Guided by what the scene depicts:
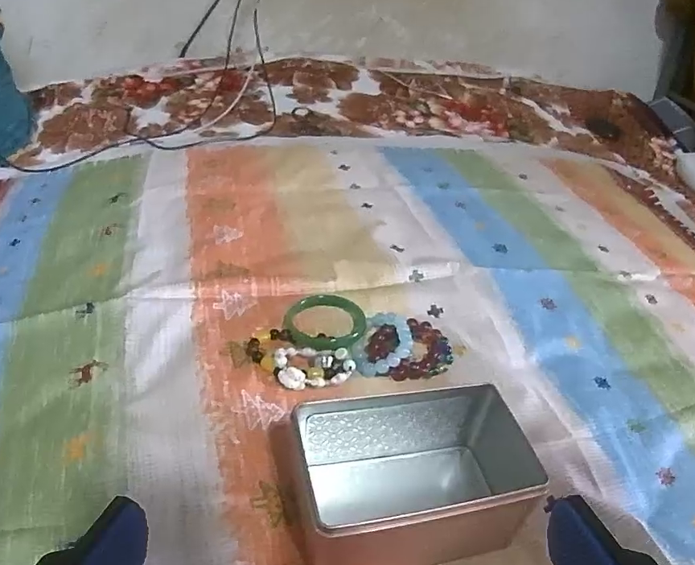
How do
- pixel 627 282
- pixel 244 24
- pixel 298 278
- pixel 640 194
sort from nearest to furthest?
pixel 298 278 → pixel 627 282 → pixel 640 194 → pixel 244 24

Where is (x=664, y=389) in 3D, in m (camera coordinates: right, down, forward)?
(0.335, 0.100, 0.436)

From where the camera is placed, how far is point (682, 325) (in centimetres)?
54.0

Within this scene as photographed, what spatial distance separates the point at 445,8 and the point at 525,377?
1003 mm

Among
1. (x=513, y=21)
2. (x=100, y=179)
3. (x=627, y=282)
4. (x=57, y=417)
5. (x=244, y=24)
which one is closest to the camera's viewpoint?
(x=57, y=417)

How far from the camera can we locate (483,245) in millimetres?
611

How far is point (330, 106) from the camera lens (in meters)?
0.962

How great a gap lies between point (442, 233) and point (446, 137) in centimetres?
40.0

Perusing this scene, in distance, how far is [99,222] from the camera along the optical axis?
1.868 feet

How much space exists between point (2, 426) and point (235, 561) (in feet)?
0.744

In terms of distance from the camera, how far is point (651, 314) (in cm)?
54.7

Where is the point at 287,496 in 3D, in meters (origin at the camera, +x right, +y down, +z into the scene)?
(-0.040, 0.141, 0.305)

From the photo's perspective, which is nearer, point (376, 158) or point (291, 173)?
point (291, 173)

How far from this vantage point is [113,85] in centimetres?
94.1

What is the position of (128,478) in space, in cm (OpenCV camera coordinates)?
(-15.2, 12.9, 29.5)

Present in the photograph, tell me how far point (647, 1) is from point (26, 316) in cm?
163.6

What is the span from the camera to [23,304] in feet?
1.428

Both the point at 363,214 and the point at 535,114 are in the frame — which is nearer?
the point at 363,214

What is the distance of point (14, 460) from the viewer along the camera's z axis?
0.954 feet

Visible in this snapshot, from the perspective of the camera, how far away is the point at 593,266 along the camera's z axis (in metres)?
0.615

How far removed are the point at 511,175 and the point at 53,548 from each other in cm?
84.8

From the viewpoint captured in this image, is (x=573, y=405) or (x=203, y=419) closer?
(x=203, y=419)

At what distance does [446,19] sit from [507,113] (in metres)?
0.292
